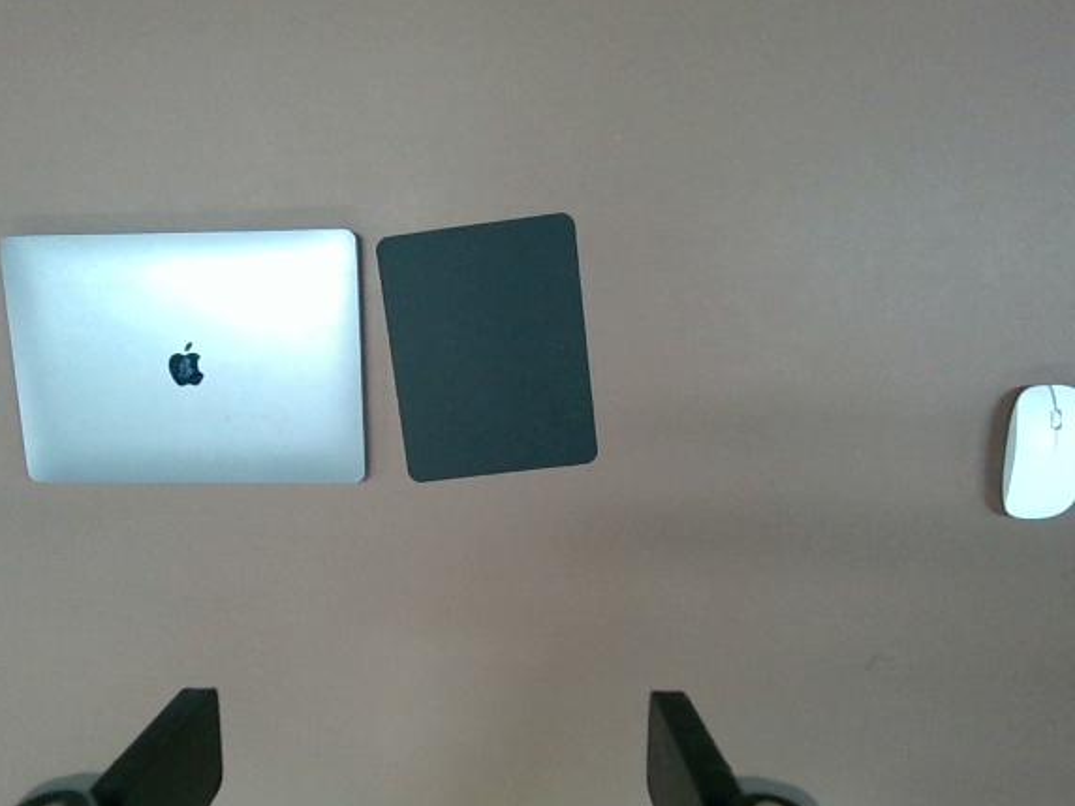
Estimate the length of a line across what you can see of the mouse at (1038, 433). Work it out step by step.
Physical span ≈ 11.3 cm
Edge pixels: (1038, 386), (1038, 519)
Apparent span = 519 - 386 = 133 px
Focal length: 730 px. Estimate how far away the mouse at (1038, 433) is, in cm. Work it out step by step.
Distance from the camera = focal length * physical span / apparent span = 730 * 11.3 / 133 = 62.0 cm
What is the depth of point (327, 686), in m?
0.674
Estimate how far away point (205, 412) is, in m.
0.628
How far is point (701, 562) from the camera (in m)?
0.638
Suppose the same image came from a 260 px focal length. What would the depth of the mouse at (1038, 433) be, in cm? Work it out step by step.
Distance from the camera = focal length * physical span / apparent span = 260 * 11.3 / 133 = 22.1 cm
